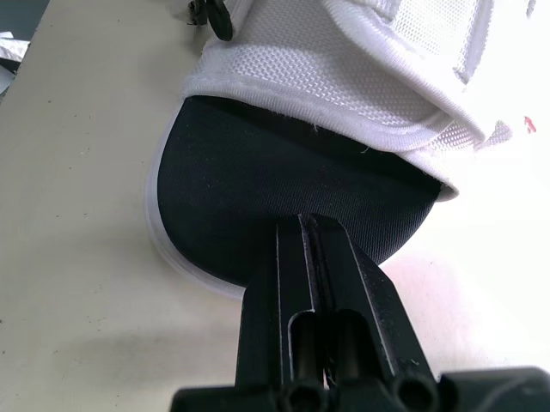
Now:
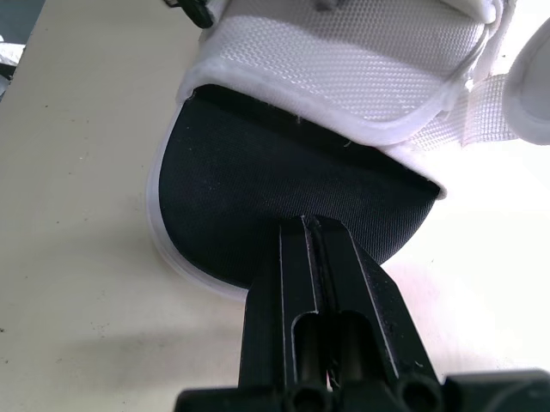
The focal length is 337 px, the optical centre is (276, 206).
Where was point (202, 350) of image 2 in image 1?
[199, 349]
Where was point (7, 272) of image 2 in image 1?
[6, 267]
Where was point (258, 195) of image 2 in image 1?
[257, 193]
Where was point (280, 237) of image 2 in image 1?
[278, 235]
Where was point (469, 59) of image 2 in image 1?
moved
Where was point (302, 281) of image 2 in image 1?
[297, 279]
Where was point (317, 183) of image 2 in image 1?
[317, 182]
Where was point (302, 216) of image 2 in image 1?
[299, 215]
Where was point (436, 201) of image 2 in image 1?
[435, 203]
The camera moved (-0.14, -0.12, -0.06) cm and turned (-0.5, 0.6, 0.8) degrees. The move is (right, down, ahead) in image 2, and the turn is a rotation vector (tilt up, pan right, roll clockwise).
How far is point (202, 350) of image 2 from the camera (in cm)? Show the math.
Same point in image 1: (199, 349)
Lens distortion: small
With the camera's turn undone = (199, 349) rotated by (0.5, -0.6, -0.8) degrees = (198, 347)
Shift in x = 198 - 202 = -4 px, too small to triangulate
Depth ≈ 10.7 cm
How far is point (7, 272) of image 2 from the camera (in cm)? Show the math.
Same point in image 1: (6, 267)
Lens distortion: small
With the camera's turn undone = (6, 267) rotated by (0.5, -0.6, -0.8) degrees = (1, 268)
Shift in x = 1 - 7 = -6 px, too small to triangulate
Depth ≈ 10.1 cm
